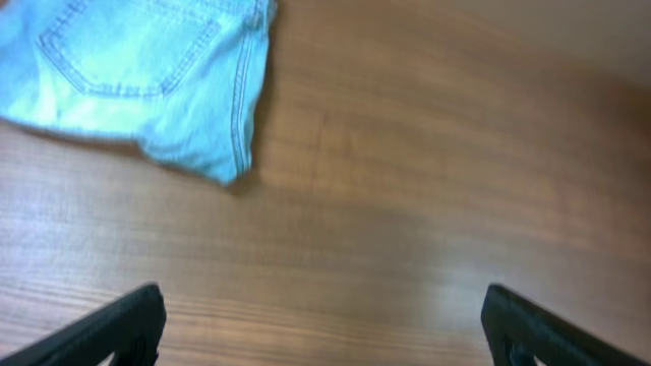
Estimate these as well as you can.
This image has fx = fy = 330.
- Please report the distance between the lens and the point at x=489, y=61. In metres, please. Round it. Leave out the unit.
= 0.53
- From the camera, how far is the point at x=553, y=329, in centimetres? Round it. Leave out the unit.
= 7
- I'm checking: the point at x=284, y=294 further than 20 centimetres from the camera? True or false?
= True.
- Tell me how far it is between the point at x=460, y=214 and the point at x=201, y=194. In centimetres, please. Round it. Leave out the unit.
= 30
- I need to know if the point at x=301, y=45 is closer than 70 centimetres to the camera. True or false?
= True.
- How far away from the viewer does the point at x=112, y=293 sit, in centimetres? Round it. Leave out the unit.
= 26
